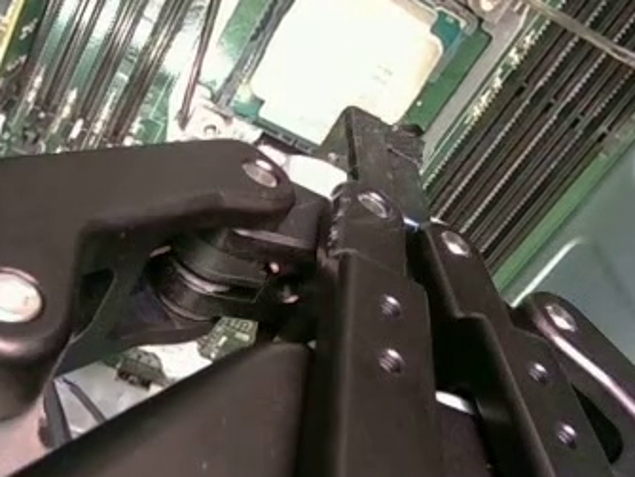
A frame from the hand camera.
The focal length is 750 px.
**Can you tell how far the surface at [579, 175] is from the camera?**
Estimated at 22.8 cm.

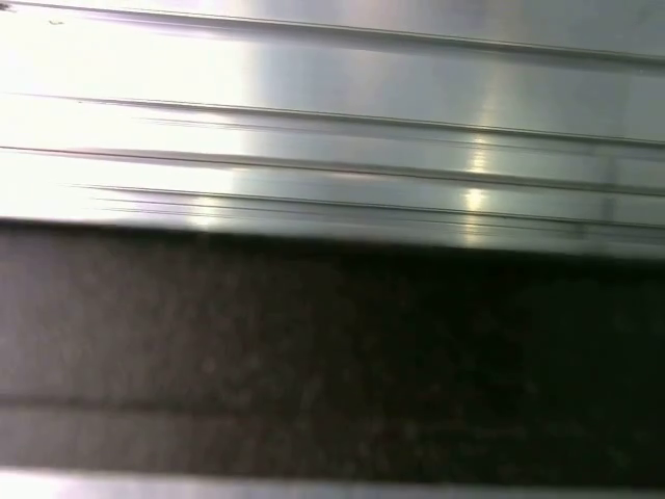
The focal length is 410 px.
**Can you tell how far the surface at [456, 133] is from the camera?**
Estimated at 20.1 cm.

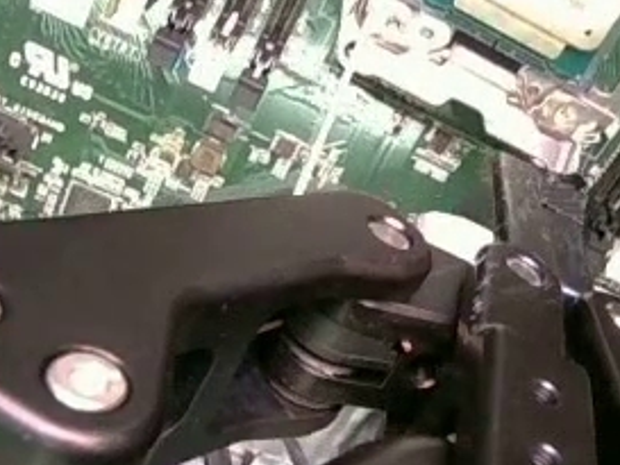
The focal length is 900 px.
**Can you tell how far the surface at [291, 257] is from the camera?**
Estimated at 10.0 cm.

